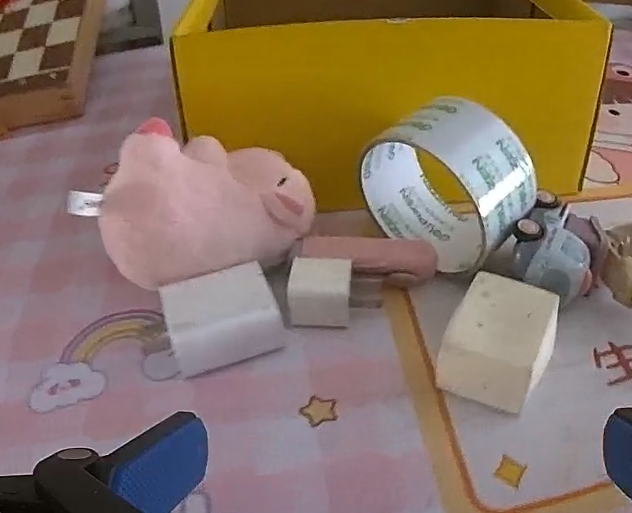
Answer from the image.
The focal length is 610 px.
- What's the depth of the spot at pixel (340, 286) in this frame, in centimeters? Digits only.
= 27.7
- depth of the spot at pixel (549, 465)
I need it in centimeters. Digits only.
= 22.2
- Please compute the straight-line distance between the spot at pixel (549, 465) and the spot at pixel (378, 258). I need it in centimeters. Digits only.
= 12.7
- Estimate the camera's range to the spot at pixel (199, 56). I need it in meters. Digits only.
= 0.292
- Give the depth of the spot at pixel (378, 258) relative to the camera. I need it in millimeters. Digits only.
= 296
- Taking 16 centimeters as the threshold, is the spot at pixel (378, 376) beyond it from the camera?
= Yes
